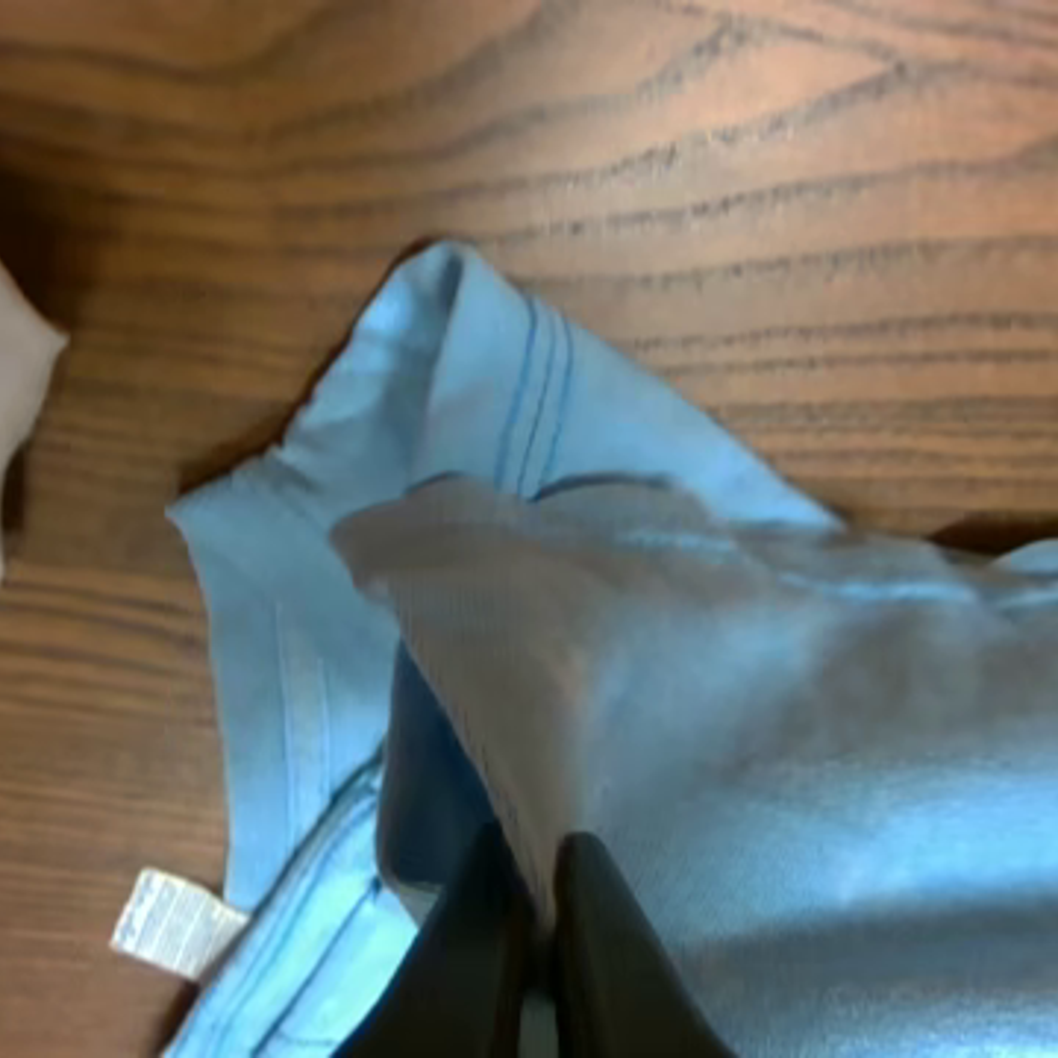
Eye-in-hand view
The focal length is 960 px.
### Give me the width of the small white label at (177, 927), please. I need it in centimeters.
2.5cm, roughly.

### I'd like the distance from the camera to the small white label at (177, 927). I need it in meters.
Approximately 0.228m.

